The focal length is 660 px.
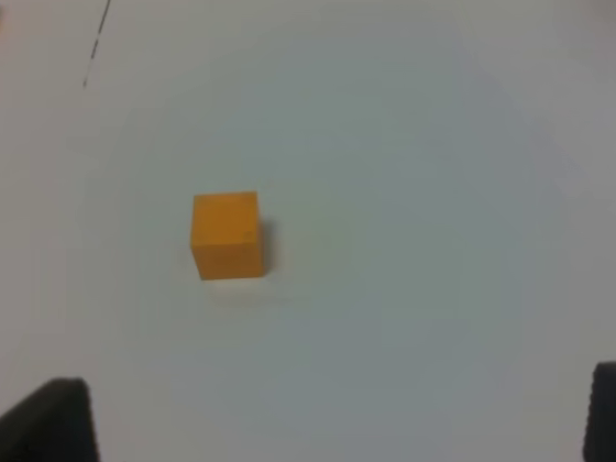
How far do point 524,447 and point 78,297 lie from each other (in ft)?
0.872

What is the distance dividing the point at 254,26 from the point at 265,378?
32.8cm

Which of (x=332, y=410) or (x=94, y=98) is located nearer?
(x=332, y=410)

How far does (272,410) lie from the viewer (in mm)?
354

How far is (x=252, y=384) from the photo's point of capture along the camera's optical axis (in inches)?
14.31

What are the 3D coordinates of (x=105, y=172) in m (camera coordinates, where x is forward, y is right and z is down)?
(0.469, -0.143, -0.041)

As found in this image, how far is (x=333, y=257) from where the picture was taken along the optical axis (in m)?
0.415

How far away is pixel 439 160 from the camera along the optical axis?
18.33 inches

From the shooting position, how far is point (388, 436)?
34.3 cm

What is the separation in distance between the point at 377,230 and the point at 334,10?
246 millimetres

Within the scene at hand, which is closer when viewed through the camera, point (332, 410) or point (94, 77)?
point (332, 410)

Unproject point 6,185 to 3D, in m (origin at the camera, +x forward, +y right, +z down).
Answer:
(0.464, -0.209, -0.032)

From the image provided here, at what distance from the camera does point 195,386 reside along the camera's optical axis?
36.4 cm

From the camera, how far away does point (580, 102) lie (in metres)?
0.496

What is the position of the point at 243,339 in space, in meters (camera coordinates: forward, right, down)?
(0.381, -0.037, 0.062)

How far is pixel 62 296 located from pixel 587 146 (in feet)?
1.196

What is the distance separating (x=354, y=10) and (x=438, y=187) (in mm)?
213

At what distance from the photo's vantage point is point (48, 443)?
0.101 meters

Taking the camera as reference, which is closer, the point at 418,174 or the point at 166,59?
the point at 418,174

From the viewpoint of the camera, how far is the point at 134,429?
0.349 metres

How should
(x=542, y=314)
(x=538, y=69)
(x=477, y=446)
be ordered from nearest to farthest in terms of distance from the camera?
1. (x=477, y=446)
2. (x=542, y=314)
3. (x=538, y=69)

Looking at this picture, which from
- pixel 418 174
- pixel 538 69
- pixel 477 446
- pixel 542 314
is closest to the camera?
pixel 477 446

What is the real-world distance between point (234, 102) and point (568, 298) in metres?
0.277
